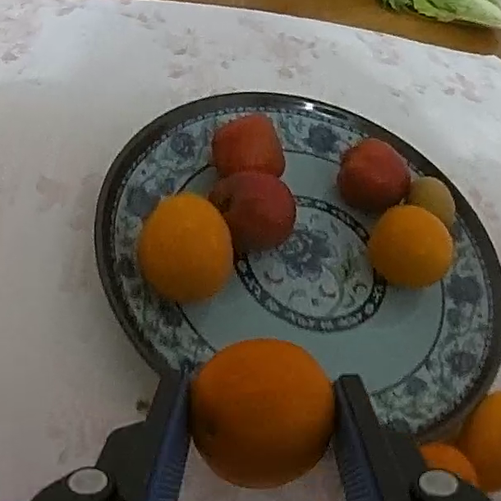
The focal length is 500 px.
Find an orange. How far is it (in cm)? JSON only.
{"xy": [261, 402], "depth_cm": 10.3}
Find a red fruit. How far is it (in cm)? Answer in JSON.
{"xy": [257, 205], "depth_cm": 17.9}
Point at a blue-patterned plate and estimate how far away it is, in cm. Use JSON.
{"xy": [425, 350], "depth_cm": 19.4}
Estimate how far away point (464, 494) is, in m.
0.074
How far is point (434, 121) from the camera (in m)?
0.307
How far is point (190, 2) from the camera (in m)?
0.333
